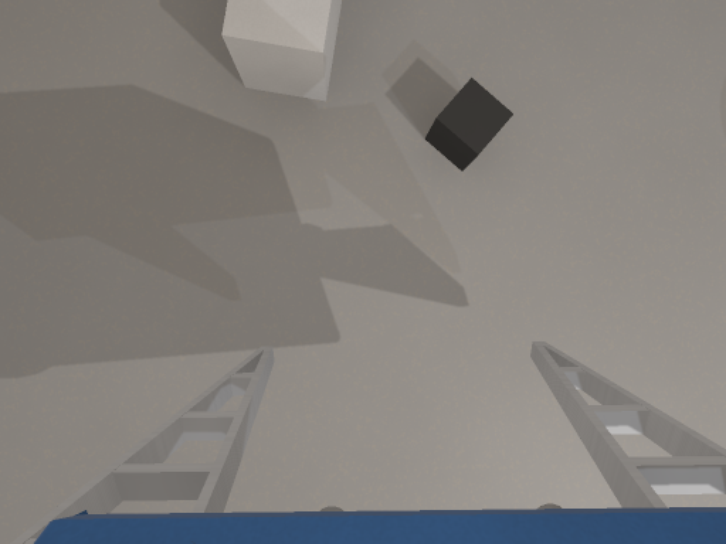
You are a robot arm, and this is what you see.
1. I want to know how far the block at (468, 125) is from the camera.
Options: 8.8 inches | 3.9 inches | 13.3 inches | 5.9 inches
5.9 inches
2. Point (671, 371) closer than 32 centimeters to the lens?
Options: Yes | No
Yes
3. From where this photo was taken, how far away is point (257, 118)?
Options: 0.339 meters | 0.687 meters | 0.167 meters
0.167 meters
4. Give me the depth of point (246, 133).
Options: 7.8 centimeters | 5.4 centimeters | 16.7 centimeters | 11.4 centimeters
16.7 centimeters
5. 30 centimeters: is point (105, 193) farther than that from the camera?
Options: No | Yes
No
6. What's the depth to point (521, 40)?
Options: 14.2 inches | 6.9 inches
6.9 inches
